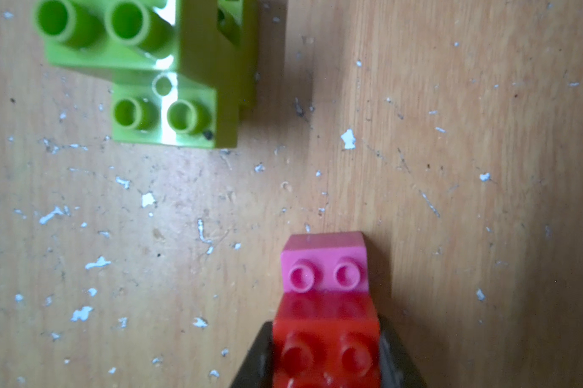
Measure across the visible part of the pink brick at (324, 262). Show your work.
Physical span ≈ 2.8 cm
Edge pixels: (281, 265), (367, 261)
Span in pixels = √((367 − 281)² + (265 − 261)²) = 86 px
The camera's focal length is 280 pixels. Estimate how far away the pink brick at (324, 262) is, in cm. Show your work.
Depth = focal length × physical span / span in pixels = 280 × 2.8 / 86 = 9.1 cm
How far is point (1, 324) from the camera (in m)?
0.13
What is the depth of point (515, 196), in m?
0.12
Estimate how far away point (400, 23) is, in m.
0.11
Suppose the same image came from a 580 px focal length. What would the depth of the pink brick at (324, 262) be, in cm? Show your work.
Depth = focal length × physical span / span in pixels = 580 × 2.8 / 86 = 18.9 cm
